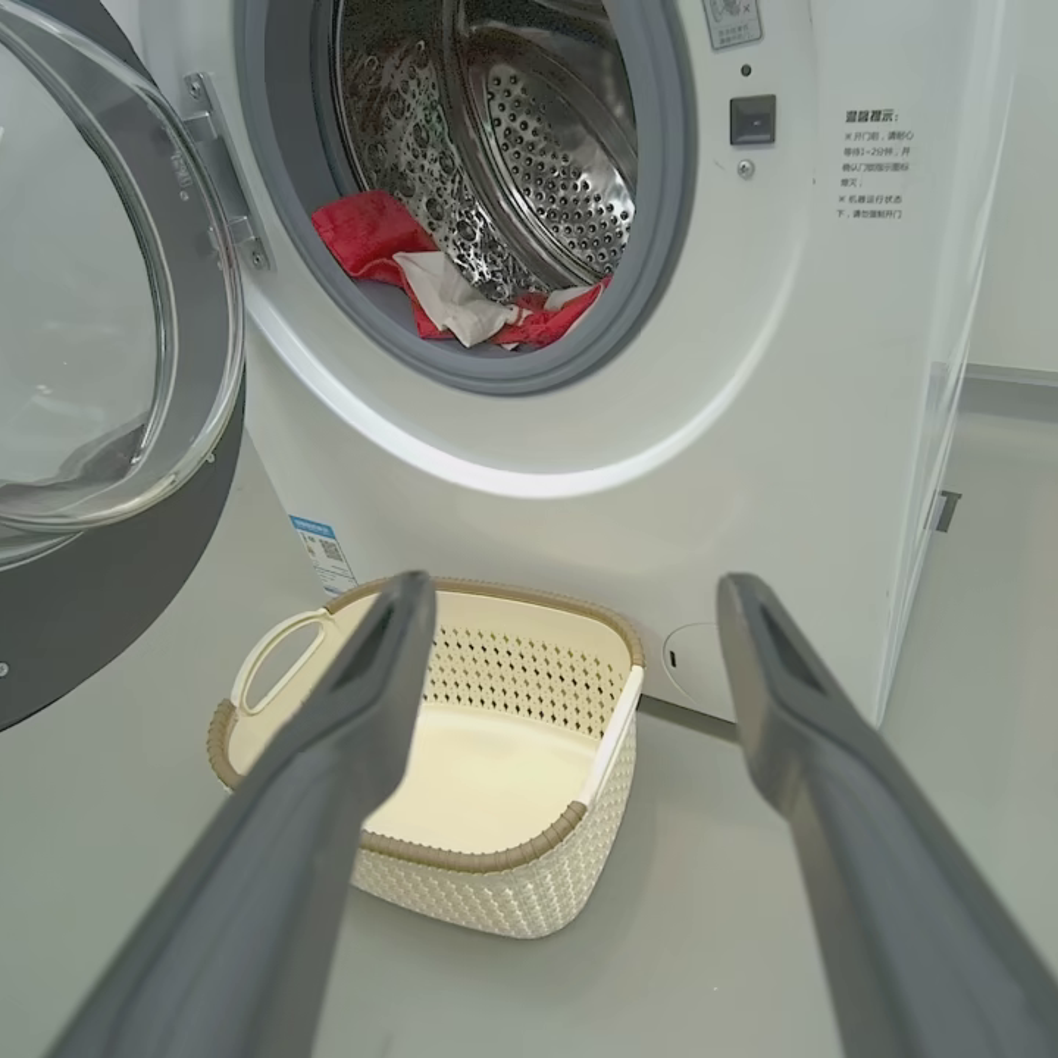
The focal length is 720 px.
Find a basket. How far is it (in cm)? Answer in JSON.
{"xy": [529, 776], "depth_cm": 56.6}
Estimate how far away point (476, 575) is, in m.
0.607
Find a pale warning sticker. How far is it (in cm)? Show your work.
Position in the image: (876, 141)
Opposite edges: (839, 163), (911, 167)
Size in pixels = √((911 − 839)² + (167 − 163)²) = 72 px
Actual size ≈ 2.9 cm
Distance from the camera = focal length × actual size / size in pixels = 720 × 2.9 / 72 = 29.0 cm
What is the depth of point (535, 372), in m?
0.473
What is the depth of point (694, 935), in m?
0.457
